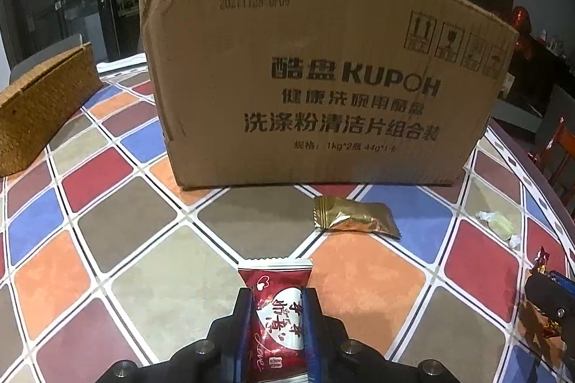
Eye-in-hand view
(1) Which is at a greater distance from the camera, the red packet at 278,325 or the tiled cloth at 113,232? Tell me briefly.
Solution: The tiled cloth.
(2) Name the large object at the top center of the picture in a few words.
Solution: A cardboard box
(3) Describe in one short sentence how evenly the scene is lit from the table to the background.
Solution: The tabletop is well lit, while the background is much darker.
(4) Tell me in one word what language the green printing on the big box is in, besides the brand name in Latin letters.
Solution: Chinese; the printing is black
